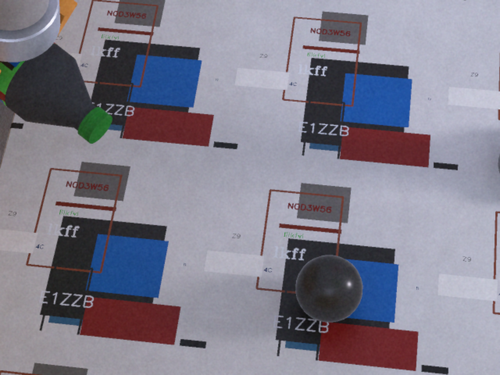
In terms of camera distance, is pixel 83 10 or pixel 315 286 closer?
pixel 315 286

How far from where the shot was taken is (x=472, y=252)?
1.325 metres

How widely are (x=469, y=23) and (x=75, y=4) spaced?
1.864 ft

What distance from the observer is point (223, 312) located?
129.3 centimetres

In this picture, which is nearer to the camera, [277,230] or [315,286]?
[315,286]

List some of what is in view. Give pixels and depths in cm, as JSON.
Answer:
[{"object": "bottle", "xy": [52, 94], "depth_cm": 108.7}]

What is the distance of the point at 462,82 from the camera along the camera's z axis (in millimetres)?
1443

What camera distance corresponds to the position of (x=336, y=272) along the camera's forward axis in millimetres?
1241

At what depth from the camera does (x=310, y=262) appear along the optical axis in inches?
49.61

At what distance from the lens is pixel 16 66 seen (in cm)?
108.7

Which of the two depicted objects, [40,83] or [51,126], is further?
[51,126]

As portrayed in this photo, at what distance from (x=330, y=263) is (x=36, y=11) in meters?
0.401

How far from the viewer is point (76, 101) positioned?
109.4 centimetres

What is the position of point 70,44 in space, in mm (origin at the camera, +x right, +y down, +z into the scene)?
(-208, -166, 1482)

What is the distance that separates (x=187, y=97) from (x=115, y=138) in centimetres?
9.6

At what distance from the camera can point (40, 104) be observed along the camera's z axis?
42.89 inches

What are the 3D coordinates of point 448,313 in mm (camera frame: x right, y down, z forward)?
(200, 127, 1288)

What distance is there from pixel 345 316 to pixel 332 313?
0.056ft
